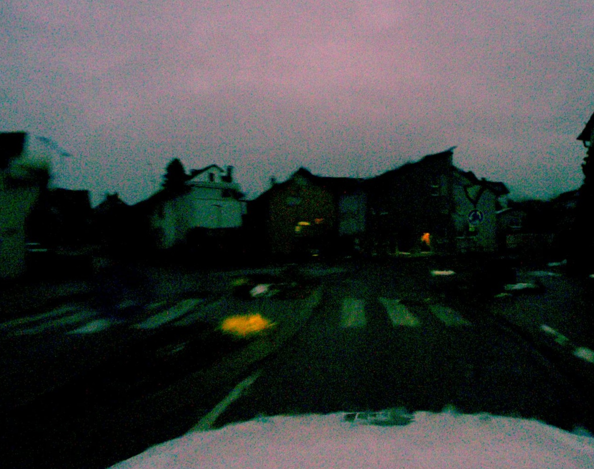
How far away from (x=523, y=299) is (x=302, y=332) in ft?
19.4

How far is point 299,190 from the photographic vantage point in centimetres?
6008

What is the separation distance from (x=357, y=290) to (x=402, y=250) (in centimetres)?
3011

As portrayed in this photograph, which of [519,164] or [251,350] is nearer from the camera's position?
[251,350]

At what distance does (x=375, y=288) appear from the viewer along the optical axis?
14875 mm

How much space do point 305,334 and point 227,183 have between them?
140 feet

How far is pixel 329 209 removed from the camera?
6087 centimetres

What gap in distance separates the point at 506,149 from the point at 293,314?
9595 mm

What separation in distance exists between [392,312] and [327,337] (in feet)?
8.59

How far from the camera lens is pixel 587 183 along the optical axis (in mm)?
16446

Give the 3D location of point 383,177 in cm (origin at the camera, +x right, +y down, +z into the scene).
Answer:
(867, -555, 4387)

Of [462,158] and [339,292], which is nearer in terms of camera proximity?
[339,292]

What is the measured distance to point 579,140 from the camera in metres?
19.5

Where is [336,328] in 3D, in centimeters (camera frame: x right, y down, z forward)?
(73, 165, 794)

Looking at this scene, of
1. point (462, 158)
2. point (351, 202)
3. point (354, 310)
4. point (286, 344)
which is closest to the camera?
point (286, 344)

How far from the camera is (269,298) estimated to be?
12.3 meters

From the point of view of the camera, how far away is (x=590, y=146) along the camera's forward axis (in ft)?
54.1

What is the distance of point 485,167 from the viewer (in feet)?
48.0

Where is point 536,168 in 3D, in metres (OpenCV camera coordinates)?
(8.09, -2.22, 14.11)

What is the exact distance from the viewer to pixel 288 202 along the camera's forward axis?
59.7 metres

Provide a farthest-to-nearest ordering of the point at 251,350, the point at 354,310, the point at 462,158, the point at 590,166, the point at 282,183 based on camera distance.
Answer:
the point at 282,183 > the point at 590,166 > the point at 462,158 > the point at 354,310 > the point at 251,350

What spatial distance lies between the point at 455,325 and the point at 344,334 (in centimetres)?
214

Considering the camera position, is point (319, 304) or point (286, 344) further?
point (319, 304)
